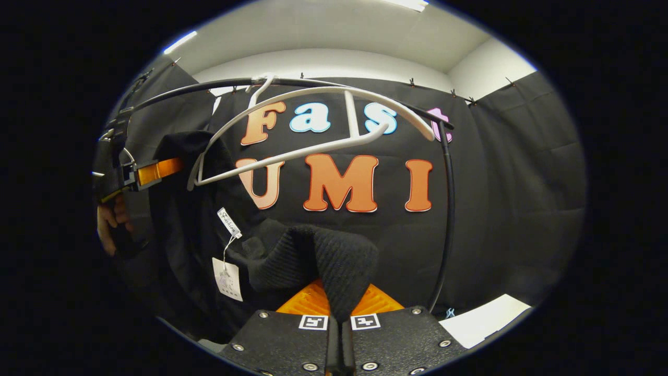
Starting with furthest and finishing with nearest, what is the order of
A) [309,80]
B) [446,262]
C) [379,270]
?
[379,270] > [446,262] > [309,80]

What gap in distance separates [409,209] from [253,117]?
3.660ft

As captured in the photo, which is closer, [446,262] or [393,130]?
[446,262]

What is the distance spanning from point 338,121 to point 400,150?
0.390 metres

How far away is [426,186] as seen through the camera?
2.662 ft

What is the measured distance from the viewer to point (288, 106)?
3.010 feet

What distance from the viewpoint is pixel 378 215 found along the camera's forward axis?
812 mm

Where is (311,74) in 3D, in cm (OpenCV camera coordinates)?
(-17.6, -100.3, 96.2)

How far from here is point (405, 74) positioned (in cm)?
93.8

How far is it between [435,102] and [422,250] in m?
1.088

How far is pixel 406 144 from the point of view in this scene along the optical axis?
33.11 inches

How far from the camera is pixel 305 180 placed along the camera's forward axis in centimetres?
85.6

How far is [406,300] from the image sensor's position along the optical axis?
73.1 cm

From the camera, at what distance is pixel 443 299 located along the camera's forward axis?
2.328 ft

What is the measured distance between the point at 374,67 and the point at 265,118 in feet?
3.237

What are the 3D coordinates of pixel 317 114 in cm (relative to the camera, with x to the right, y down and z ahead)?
(-10.9, -53.2, 90.4)

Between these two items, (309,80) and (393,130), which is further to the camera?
(393,130)

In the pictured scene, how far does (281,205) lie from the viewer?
33.60 inches

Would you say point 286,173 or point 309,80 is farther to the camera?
point 286,173

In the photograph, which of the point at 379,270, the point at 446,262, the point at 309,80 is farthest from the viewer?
the point at 379,270

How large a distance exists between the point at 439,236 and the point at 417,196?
0.300 meters

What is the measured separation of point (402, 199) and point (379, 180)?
0.539 feet

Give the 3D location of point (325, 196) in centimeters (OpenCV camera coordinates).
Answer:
(-4.9, 2.4, 84.3)
